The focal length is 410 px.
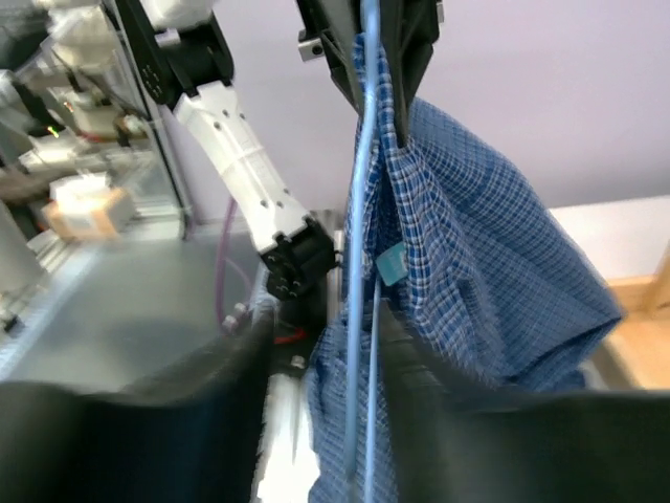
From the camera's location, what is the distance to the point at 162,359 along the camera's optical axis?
551 mm

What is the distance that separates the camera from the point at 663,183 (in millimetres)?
792

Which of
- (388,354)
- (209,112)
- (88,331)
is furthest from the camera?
(88,331)

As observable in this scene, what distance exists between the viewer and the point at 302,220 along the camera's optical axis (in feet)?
1.613

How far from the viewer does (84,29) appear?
2.064 feet

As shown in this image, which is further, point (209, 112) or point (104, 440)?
point (209, 112)

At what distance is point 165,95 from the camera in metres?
0.445

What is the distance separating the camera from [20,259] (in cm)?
70.9

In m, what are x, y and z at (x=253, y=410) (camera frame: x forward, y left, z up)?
(0.095, 0.019, -0.036)

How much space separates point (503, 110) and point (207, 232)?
1.951 feet

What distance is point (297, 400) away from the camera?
475 millimetres

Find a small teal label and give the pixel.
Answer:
(393, 265)

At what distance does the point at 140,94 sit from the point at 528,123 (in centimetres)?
67.4

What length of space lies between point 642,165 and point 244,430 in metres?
0.935

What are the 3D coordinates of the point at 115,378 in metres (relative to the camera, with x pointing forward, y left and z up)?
(0.532, 0.287, -0.162)

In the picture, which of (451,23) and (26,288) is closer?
(451,23)

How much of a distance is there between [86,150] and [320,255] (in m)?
1.060

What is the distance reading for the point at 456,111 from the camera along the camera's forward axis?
72.0cm
